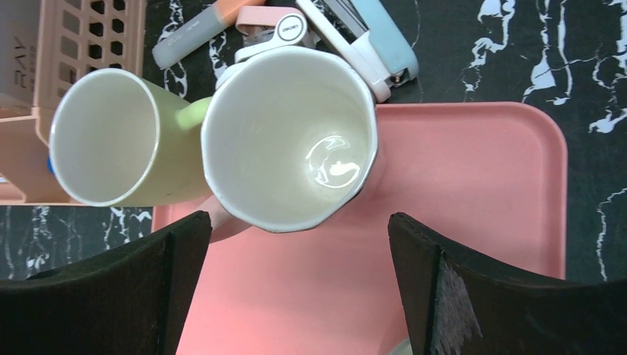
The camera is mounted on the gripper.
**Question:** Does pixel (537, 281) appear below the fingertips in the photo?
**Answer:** Yes.

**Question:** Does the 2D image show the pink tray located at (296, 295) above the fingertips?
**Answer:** No.

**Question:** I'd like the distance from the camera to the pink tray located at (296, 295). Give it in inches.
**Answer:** 9.8 inches.

